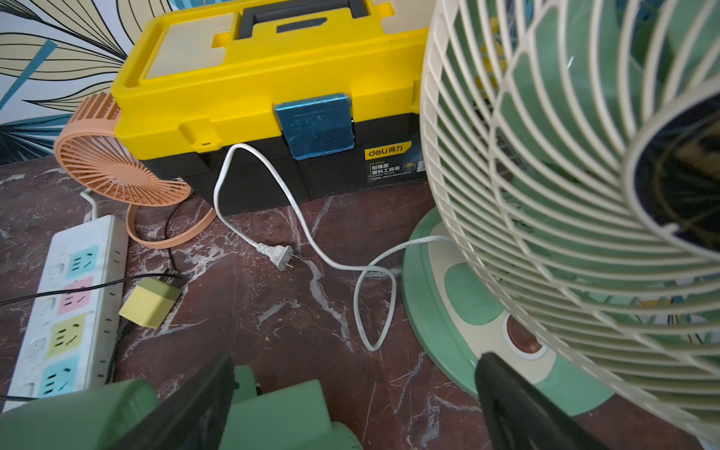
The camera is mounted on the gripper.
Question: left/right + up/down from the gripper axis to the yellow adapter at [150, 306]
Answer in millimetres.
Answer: To line the gripper up with the yellow adapter at [150, 306] in its own frame, it should move 230 mm left and 117 mm down.

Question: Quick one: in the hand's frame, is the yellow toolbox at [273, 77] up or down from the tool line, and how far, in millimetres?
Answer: The gripper's vertical error to the yellow toolbox at [273, 77], expressed in its own frame, is 94 mm up.

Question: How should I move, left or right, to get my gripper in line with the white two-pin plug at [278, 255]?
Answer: Should be left.

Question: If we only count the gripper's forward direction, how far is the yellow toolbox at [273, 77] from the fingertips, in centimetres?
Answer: 17.1 cm forward.

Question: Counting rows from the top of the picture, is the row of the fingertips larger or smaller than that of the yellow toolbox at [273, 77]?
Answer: The row number is larger for the fingertips.

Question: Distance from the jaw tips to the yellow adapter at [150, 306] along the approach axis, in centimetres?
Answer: I'd say 14.9 cm.

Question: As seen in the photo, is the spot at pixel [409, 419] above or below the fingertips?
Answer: In the photo, the spot at pixel [409, 419] is below the fingertips.

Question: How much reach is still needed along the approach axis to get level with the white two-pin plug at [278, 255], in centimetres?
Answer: Around 19.5 cm forward.

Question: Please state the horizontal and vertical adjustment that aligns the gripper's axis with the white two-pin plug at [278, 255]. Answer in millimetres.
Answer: The gripper should go 93 mm left and 82 mm down.

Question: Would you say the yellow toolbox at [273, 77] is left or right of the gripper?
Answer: Should be left.

